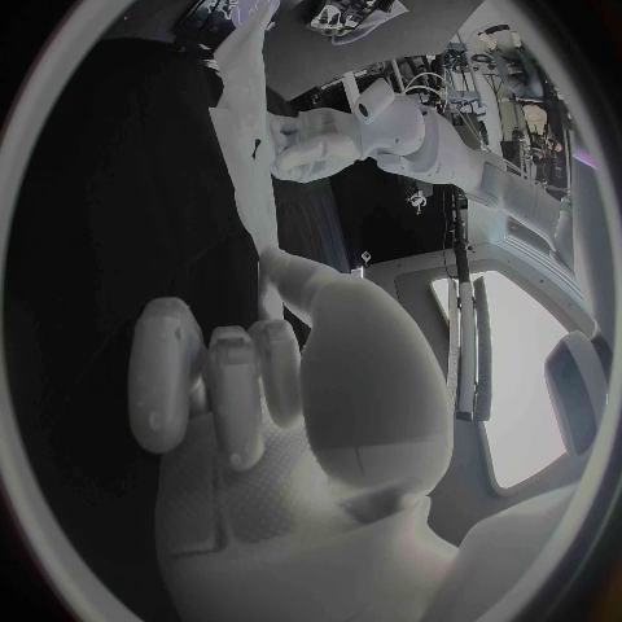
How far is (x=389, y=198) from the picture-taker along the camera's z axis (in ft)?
6.510

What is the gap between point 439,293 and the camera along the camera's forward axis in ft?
5.367

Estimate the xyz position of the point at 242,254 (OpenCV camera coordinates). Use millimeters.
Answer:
(-258, -184, 675)

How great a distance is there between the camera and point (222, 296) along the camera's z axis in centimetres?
56.3

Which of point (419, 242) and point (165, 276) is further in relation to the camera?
point (419, 242)

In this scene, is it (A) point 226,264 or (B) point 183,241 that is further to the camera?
(A) point 226,264

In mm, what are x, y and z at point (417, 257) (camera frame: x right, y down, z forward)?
(1627, -624, 2200)

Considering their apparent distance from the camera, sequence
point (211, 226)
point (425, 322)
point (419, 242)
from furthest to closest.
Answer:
1. point (419, 242)
2. point (425, 322)
3. point (211, 226)

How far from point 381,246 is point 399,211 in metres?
0.513

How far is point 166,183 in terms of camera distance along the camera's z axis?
1.154 ft

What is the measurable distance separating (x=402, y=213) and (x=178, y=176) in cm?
245.9

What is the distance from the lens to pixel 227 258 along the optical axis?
58.8 cm

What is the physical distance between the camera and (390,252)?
7.888 ft

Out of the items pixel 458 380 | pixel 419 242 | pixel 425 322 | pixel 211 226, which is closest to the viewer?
pixel 458 380

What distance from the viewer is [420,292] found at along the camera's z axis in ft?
6.072

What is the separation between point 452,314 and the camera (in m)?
0.445

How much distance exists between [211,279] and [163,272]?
0.555 ft

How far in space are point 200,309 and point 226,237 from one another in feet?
0.788

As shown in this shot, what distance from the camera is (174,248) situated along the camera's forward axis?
395mm

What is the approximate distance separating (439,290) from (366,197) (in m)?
1.337

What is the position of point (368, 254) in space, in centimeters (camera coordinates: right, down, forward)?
(97.2, -69.7, 256.4)

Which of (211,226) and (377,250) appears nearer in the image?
(211,226)

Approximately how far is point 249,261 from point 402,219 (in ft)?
7.306
